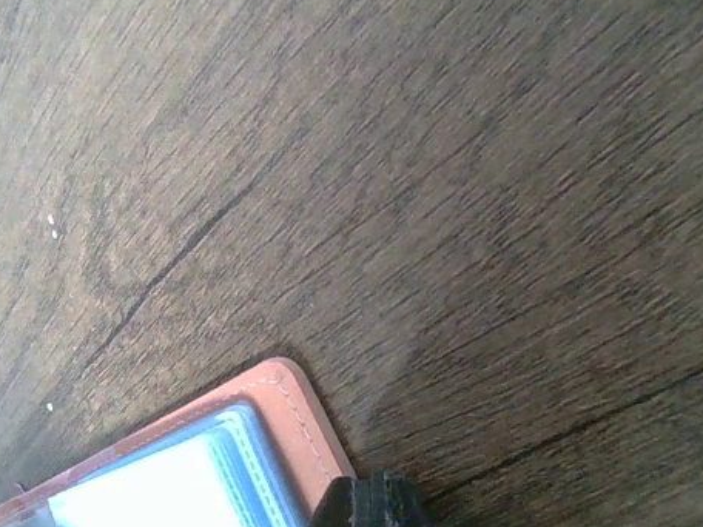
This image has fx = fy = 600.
The distance from the camera to the spot at (x=409, y=245) is 86 millimeters.
The photo places the spot at (x=216, y=463) at a depth of 103 millimeters.
Between the spot at (x=637, y=275) and the spot at (x=53, y=338), the greater distance from the camera belongs to the spot at (x=53, y=338).
Between the spot at (x=316, y=97) and the spot at (x=119, y=375), the more distant from the lens is the spot at (x=119, y=375).
Measured in 3D, the distance from the spot at (x=637, y=275) to the spot at (x=119, y=375) is 106 millimeters.
In this image, the depth of the spot at (x=60, y=245) is roughly 134 millimeters.
